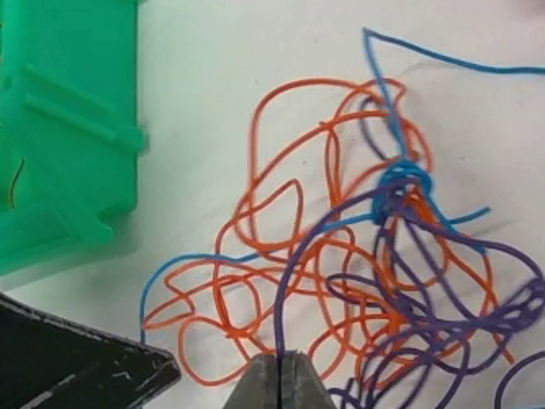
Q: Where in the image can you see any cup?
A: I don't see any cup in this image.
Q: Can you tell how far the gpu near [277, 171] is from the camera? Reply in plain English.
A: No gpu in view, so I can't say.
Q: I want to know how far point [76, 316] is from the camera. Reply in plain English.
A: Approximately 14.2 in.
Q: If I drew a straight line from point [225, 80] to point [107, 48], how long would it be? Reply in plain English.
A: Somewhere around 2.5 in.
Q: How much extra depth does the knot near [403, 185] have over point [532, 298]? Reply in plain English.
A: by 1.4 in
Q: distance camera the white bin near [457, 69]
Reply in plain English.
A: I can't answer that: there isn't a white bin in the photo.
